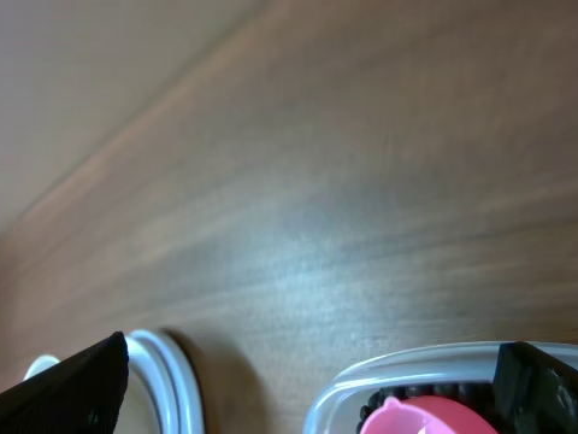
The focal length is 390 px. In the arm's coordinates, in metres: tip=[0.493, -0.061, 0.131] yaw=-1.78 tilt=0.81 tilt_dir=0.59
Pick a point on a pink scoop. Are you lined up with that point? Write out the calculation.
Pink scoop: at (430, 415)
Spot straight below the gripper: (479, 304)
Gap right in the picture ~ -0.002 m
Gap up in the picture ~ -0.037 m
Picture right, in the arm's axes = (cos(yaw), sin(yaw)) = (cos(-1.78), sin(-1.78)) = (-0.208, -0.978)
Picture up, in the arm's axes = (-sin(yaw), cos(yaw)) = (0.978, -0.208)
Move = gap right * picture right + gap up * picture up = -0.002 * (-0.208, -0.978) + (-0.037) * (0.978, -0.208) = (-0.036, 0.010) m
Target = tip + move = (0.493, -0.061) + (-0.036, 0.010) = (0.457, -0.051) m
Distance to move = sqrt((-0.036)**2 + 0.010**2) = 0.037 m
Lined up (within 0.02 m)? 0.037 >= 0.02, so no
